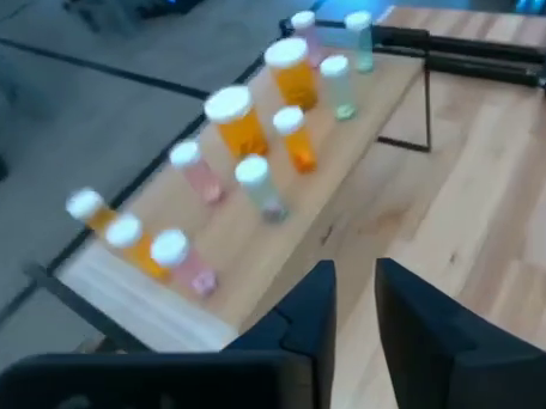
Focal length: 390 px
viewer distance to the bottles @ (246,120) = 365 millimeters
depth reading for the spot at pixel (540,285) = 374 millimeters
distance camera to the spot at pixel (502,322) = 366 millimeters
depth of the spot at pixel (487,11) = 685 millimeters
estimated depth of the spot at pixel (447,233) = 446 millimeters
